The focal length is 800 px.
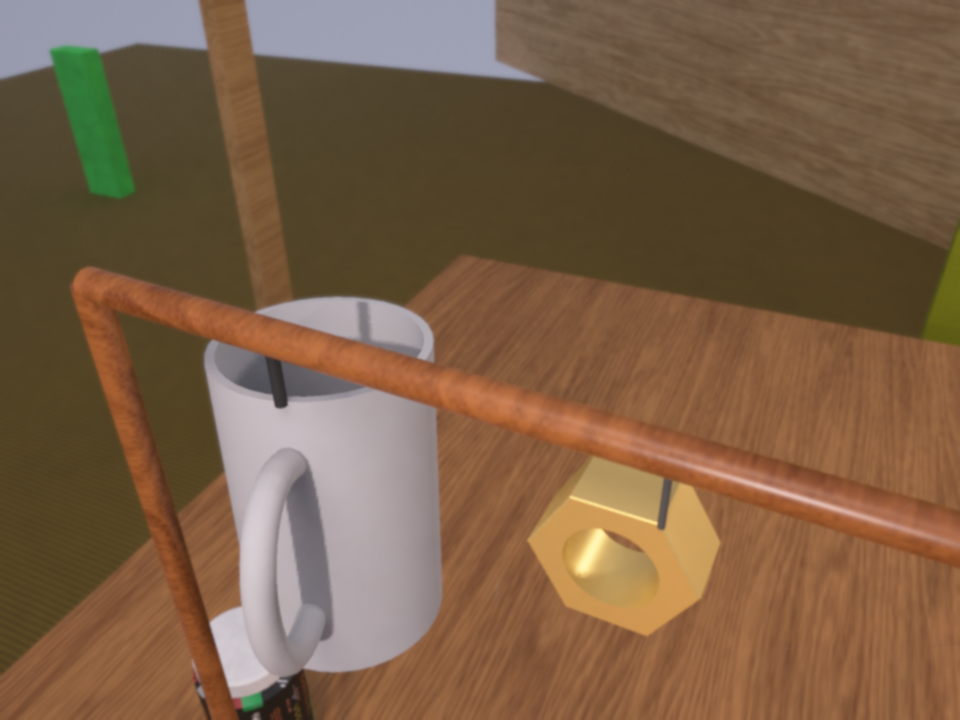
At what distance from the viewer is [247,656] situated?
50.2 centimetres

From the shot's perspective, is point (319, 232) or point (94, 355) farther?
point (319, 232)

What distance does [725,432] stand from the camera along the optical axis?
87.2 centimetres

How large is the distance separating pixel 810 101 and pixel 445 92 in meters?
2.13

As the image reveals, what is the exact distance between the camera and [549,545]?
0.658 ft

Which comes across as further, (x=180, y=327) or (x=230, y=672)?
(x=230, y=672)

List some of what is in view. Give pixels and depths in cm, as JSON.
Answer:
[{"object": "nut", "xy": [617, 569], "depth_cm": 21.1}]

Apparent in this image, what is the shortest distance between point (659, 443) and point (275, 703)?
1.406 ft

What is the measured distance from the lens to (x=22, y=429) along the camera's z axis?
1.91 metres

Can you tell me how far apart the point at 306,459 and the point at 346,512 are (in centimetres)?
2.3

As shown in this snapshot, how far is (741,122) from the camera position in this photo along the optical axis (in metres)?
3.37

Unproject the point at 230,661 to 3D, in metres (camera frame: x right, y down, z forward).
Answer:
(-0.157, 0.189, 0.499)

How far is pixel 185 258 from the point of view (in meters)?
2.70

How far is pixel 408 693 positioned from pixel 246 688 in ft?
0.52

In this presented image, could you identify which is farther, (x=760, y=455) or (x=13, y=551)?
(x=13, y=551)

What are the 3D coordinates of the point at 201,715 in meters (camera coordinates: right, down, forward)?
(-0.208, 0.266, 0.595)

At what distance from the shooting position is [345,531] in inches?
9.79

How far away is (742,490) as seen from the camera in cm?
15.9
